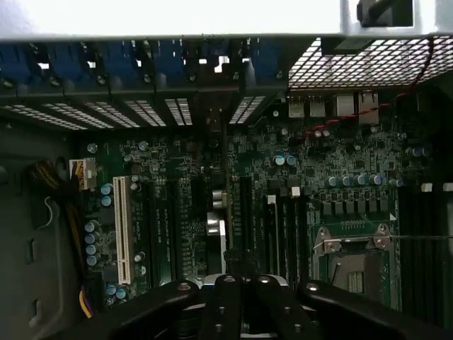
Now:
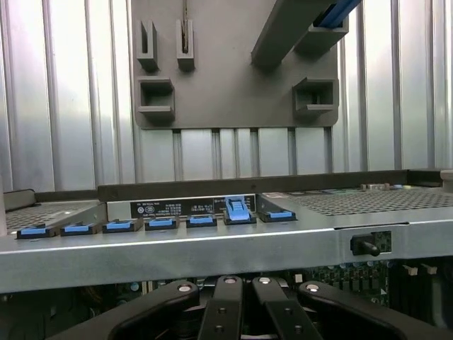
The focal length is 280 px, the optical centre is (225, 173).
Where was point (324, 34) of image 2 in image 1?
out of view
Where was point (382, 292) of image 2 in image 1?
[392, 218]
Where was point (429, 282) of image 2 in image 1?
[445, 202]
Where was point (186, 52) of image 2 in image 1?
out of view
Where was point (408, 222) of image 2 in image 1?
out of view
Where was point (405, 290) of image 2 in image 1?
[418, 215]
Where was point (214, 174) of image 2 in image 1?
hidden
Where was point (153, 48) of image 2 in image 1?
out of view
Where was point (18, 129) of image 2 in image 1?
out of view
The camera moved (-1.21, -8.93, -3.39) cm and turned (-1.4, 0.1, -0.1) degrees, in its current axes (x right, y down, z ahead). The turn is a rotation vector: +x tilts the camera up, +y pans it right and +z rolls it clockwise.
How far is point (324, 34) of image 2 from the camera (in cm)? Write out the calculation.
Match in image 1: out of view, so can't triangulate
Depth: about 26.1 cm
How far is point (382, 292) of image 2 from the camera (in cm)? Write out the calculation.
Match in image 1: (392, 218)
Lens distortion: small
Corrected for the turn = (392, 218) rotated by (1.4, -0.1, 0.1) degrees = (391, 211)
Disparity in y = 211 - 292 = -81 px
Pixels from centre = 211 - 173 = 38 px
Depth = (focal length * move down - pixels from centre * move ahead) / disparity = (280 * (-8.93) - 38 * (-3.39)) / (-81) = (-2500.4 - (-128.82)) / (-81) = -2371.58 / (-81) = 29.3 cm
